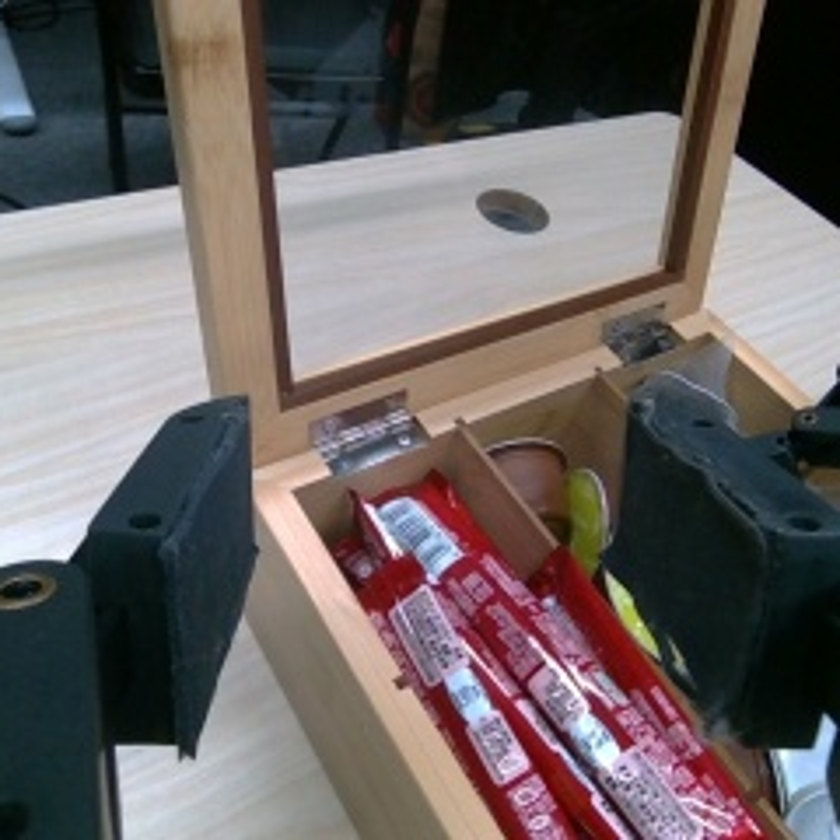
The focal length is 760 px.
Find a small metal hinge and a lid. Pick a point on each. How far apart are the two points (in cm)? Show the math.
Small metal hinge: at (372, 428), depth ≈ 25.8 cm
Lid: at (421, 271), depth ≈ 25.6 cm
Gap in the image plane ≈ 5.6 cm
Depth gap = 25.8 - 25.6 = 0.2 cm
Distance = sqrt(gap in the image plane^2 + depth gap^2) = sqrt(5.6^2 + 0.2^2) = 5.6 cm
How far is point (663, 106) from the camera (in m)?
0.29
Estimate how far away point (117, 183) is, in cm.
113.2
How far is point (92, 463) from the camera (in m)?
0.32
